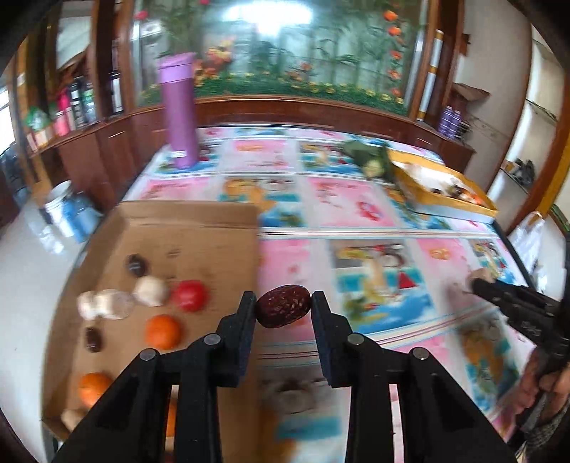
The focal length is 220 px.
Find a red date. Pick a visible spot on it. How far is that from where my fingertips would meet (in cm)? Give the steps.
Where the fingertips would meet: pixel (283, 296), depth ≈ 13.1 cm
Red date: pixel (283, 309), depth ≈ 10.8 cm
Forward = object depth - fingertip depth = 10.8 - 13.1 = -2.3 cm
Right of the fingertips ≈ 0.0 cm
Down from the fingertips ≈ 0.1 cm
Total distance = √(forward² + right² + down²) = √((-2.3)² + 0.0² + 0.1²) = 2.3 cm
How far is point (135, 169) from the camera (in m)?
1.147
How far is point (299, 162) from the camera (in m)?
0.415
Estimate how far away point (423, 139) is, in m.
1.155
